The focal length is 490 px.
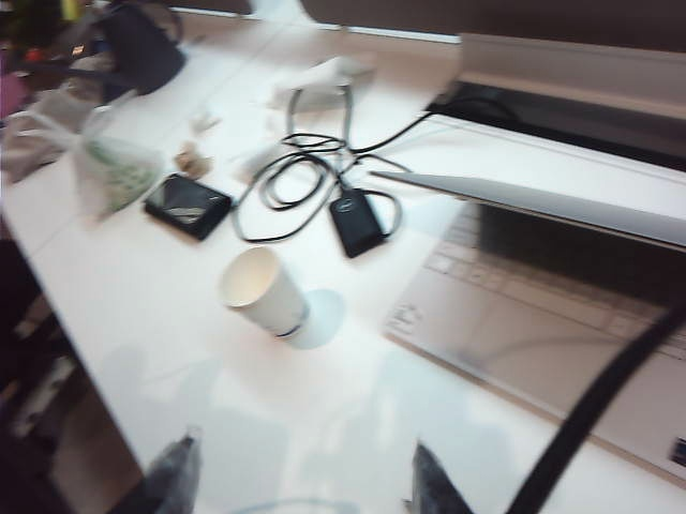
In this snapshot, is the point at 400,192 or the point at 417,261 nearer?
the point at 417,261

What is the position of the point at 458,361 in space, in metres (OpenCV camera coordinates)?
(0.100, 0.097, 0.447)

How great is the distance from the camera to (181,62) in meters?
1.18

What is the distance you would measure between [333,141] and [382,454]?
1.541 ft

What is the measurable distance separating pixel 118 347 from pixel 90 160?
36.4 centimetres

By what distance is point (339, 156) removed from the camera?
714 mm

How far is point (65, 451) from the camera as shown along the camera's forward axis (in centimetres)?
163.3

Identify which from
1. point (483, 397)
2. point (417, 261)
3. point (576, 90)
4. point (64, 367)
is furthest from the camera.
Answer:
point (576, 90)

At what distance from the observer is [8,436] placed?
24.1 cm

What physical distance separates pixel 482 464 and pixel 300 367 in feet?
0.69

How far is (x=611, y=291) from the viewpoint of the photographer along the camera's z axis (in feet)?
1.40

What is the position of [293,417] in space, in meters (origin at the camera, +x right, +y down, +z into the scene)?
(-0.056, 0.162, 0.487)

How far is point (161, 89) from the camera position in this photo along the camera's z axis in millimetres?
1152

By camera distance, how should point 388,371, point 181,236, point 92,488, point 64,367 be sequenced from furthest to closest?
point 92,488 → point 181,236 → point 388,371 → point 64,367

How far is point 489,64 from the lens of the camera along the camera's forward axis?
0.68 metres

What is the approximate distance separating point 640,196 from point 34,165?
124.7cm

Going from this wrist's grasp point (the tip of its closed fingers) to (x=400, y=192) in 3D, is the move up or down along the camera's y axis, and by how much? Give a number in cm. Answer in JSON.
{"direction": "up", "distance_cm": 11.8}

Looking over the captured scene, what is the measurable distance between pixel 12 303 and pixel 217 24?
1050 millimetres

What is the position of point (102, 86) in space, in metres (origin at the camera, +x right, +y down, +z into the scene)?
(-0.620, -0.425, 1.230)

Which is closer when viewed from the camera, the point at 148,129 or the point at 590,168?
the point at 590,168

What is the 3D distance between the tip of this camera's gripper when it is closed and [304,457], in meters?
0.39

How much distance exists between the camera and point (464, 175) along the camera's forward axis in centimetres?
59.2

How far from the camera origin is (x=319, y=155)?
73.4 centimetres

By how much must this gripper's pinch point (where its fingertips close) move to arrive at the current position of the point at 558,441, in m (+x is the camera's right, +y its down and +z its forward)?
(0.171, 0.107, 0.283)

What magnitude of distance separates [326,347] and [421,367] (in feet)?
0.36

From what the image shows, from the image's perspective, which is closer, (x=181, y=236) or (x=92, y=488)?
(x=181, y=236)

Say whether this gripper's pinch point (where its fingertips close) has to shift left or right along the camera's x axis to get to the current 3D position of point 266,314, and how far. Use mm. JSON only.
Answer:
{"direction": "left", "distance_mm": 76}
